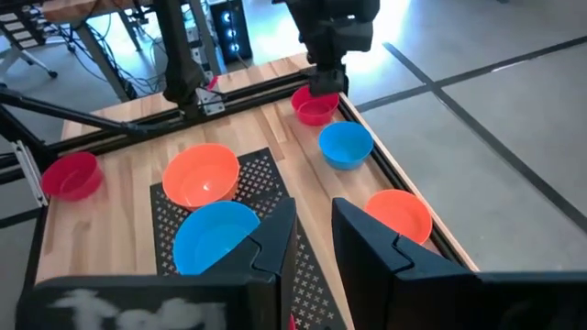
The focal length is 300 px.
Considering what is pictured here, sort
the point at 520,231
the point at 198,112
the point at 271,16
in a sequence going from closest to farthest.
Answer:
the point at 198,112
the point at 520,231
the point at 271,16

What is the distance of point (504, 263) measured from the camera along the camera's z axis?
1308mm

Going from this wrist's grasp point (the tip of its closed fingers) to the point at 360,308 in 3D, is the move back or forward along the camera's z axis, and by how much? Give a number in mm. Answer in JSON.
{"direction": "back", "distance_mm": 28}

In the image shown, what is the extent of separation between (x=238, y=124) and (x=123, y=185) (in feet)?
1.020

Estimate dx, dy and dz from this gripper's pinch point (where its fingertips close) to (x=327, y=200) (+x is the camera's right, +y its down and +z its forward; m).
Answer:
(0.063, 0.057, 0.516)

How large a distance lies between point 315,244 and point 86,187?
521 mm

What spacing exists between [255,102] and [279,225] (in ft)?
2.513

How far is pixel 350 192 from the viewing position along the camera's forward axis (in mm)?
632

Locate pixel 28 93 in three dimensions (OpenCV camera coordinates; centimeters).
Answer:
(-217.6, -58.7, 245.0)

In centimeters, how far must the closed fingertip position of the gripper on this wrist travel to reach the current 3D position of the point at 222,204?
33.2

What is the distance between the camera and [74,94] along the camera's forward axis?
2.384 meters

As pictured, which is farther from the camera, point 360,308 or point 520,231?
point 520,231

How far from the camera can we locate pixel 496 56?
2.254 metres

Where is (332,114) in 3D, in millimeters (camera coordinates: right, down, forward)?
(100, -125, 749)

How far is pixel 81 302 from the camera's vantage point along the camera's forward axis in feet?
0.111

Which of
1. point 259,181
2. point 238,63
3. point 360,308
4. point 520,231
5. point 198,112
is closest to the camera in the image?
point 360,308

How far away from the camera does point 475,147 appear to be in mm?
1729

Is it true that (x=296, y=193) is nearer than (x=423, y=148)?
Yes

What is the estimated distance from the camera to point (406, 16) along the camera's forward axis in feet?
9.051

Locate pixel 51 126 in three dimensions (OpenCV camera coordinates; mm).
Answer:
(-1527, -236, 1883)

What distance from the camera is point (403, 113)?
1.947 meters

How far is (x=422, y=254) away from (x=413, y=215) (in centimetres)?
54.3

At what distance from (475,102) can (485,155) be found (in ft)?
1.529

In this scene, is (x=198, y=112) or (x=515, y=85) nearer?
(x=198, y=112)

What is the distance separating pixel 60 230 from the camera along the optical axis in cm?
62.8

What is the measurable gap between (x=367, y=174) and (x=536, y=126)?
1.748 m

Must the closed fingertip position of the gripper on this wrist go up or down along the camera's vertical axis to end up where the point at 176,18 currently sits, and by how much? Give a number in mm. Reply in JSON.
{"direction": "up", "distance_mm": 302}
